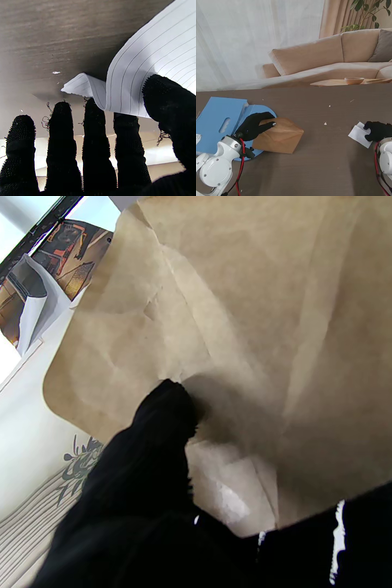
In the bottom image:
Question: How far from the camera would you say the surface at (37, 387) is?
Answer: around 43.4 inches

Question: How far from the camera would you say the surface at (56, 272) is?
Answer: around 123.1 inches

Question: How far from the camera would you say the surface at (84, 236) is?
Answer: around 127.1 inches

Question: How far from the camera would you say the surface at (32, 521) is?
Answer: around 30.2 inches

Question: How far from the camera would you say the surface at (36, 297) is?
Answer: around 116.1 inches

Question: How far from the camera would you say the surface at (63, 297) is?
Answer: around 114.4 inches

